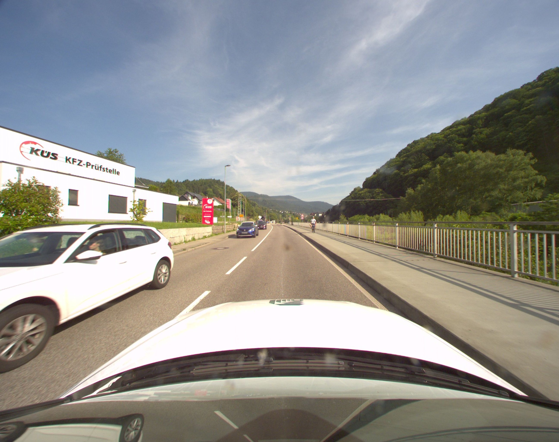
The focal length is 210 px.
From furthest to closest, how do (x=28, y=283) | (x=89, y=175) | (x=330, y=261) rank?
(x=89, y=175) → (x=330, y=261) → (x=28, y=283)

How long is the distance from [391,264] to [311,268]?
91.9 inches

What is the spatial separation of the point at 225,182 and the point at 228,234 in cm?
666

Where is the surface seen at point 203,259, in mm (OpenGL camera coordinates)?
(-3309, -1639, -8659)

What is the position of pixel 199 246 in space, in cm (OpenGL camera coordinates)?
(-519, -162, -1286)

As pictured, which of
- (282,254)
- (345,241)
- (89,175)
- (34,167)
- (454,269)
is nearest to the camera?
(454,269)

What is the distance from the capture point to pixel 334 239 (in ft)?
47.5

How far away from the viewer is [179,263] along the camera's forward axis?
5.68 meters

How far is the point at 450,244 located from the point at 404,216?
40134mm

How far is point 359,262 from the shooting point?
6405mm

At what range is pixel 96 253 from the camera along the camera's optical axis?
3342 mm

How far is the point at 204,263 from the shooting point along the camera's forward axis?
7.92 metres

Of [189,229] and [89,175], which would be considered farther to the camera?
[89,175]

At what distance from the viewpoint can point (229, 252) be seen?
10557 millimetres

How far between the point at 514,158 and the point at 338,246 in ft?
258

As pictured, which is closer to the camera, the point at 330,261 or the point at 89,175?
the point at 330,261

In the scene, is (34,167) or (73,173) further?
(73,173)

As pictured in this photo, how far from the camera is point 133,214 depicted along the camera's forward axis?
1584cm

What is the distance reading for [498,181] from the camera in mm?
61198

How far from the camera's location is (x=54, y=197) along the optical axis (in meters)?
8.15

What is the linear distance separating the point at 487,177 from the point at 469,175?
7.93 m

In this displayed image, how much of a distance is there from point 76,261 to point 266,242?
39.9 ft

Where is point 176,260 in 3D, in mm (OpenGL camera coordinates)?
(-2817, -1046, -5486)
